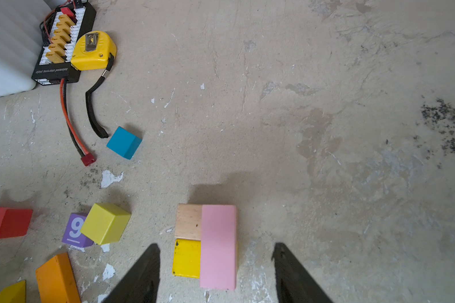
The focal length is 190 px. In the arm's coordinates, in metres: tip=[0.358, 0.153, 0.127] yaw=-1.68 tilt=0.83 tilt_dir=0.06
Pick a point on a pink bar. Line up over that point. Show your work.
Pink bar: pixel (218, 246)
Spot straight below the gripper: (229, 241)
Error right in the image ≈ -0.010 m
Error up in the image ≈ -0.004 m
Image right, in the arm's axes = (cos(yaw), sin(yaw)) = (cos(-1.68), sin(-1.68)) = (-0.109, -0.994)
Image up, in the arm's axes = (-sin(yaw), cos(yaw)) = (0.994, -0.109)
Move = error right × image right + error up × image up = -0.010 × (-0.109, -0.994) + (-0.004) × (0.994, -0.109) = (-0.003, 0.010) m
Goal = tip + move = (0.358, 0.153) + (-0.003, 0.010) = (0.355, 0.163) m
Length of the move = √((-0.003)² + 0.010²) = 0.010 m
Lined up to begin with (within 0.02 m)? 0.010 < 0.02, so yes
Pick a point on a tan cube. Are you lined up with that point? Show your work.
Tan cube: pixel (188, 221)
Spot straight below the gripper: (229, 241)
Error right in the image ≈ -0.041 m
Error up in the image ≈ 0.015 m
Image right, in the arm's axes = (cos(yaw), sin(yaw)) = (cos(-1.68), sin(-1.68)) = (-0.109, -0.994)
Image up, in the arm's axes = (-sin(yaw), cos(yaw)) = (0.994, -0.109)
Move = error right × image right + error up × image up = -0.041 × (-0.109, -0.994) + 0.015 × (0.994, -0.109) = (0.019, 0.039) m
Goal = tip + move = (0.358, 0.153) + (0.019, 0.039) = (0.377, 0.192) m
Length of the move = √(0.019² + 0.039²) = 0.043 m
Lined up (within 0.02 m)? 0.043 ≥ 0.02, so no
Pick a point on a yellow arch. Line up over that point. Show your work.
Yellow arch: pixel (185, 258)
Spot straight below the gripper: (229, 241)
Error right in the image ≈ -0.043 m
Error up in the image ≈ -0.016 m
Image right, in the arm's axes = (cos(yaw), sin(yaw)) = (cos(-1.68), sin(-1.68)) = (-0.109, -0.994)
Image up, in the arm's axes = (-sin(yaw), cos(yaw)) = (0.994, -0.109)
Move = error right × image right + error up × image up = -0.043 × (-0.109, -0.994) + (-0.016) × (0.994, -0.109) = (-0.011, 0.044) m
Goal = tip + move = (0.358, 0.153) + (-0.011, 0.044) = (0.347, 0.197) m
Length of the move = √((-0.011)² + 0.044²) = 0.045 m
Lined up to begin with (within 0.02 m)? 0.045 ≥ 0.02, so no
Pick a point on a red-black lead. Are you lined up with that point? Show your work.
Red-black lead: pixel (72, 126)
Spot straight below the gripper: (229, 241)
Error right in the image ≈ -0.226 m
Error up in the image ≈ 0.135 m
Image right, in the arm's axes = (cos(yaw), sin(yaw)) = (cos(-1.68), sin(-1.68)) = (-0.109, -0.994)
Image up, in the arm's axes = (-sin(yaw), cos(yaw)) = (0.994, -0.109)
Move = error right × image right + error up × image up = -0.226 × (-0.109, -0.994) + 0.135 × (0.994, -0.109) = (0.159, 0.210) m
Goal = tip + move = (0.358, 0.153) + (0.159, 0.210) = (0.517, 0.363) m
Length of the move = √(0.159² + 0.210²) = 0.263 m
Lined up (within 0.02 m)? 0.263 ≥ 0.02, so no
